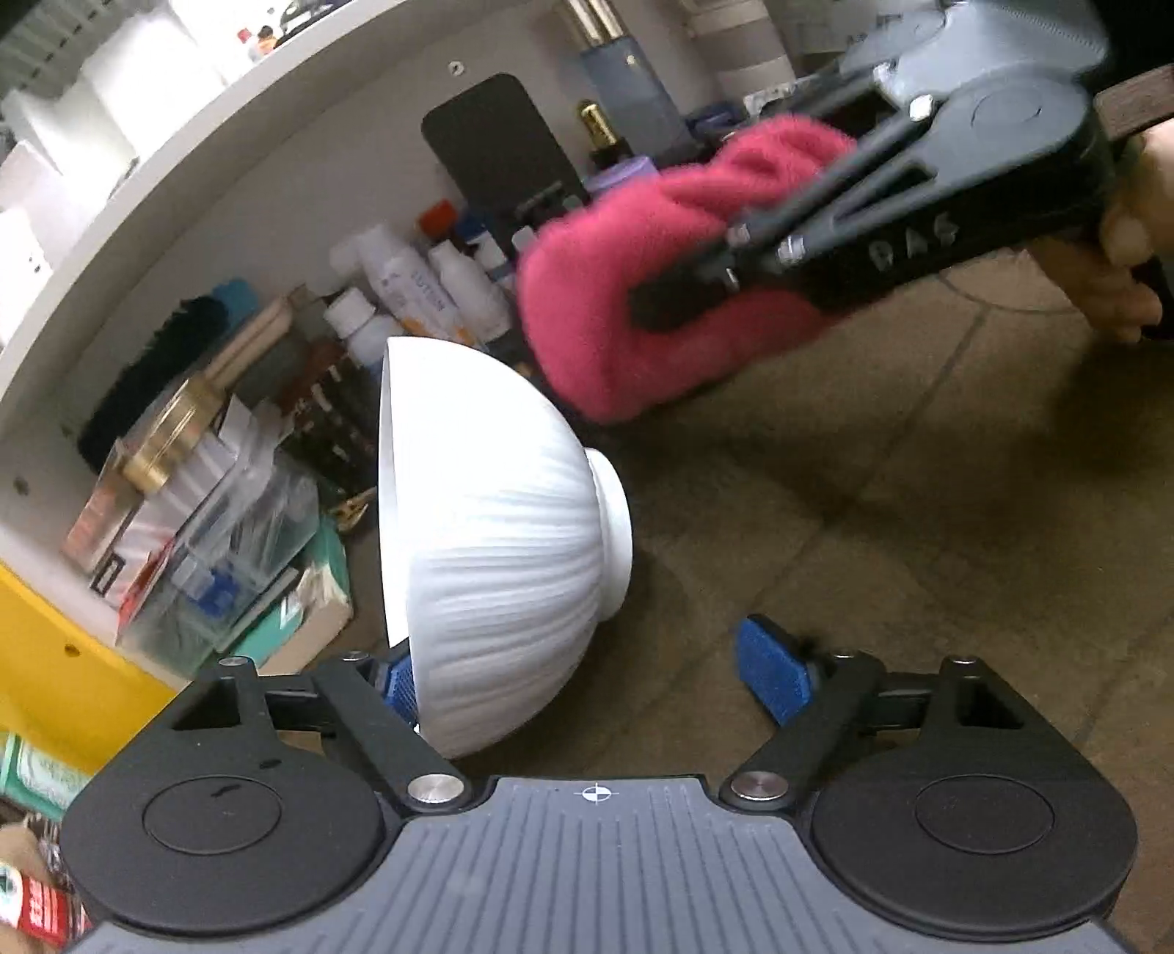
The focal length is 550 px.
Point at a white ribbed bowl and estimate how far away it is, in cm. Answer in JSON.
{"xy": [499, 558], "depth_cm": 11.0}
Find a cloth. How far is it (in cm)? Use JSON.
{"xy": [582, 300], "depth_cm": 16.1}
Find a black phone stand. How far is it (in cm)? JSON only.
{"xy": [499, 145], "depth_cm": 26.5}
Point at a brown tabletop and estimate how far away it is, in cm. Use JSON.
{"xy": [917, 498], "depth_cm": 16.0}
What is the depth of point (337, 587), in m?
0.261
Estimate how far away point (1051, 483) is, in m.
0.134
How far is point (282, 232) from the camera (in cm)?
33.5
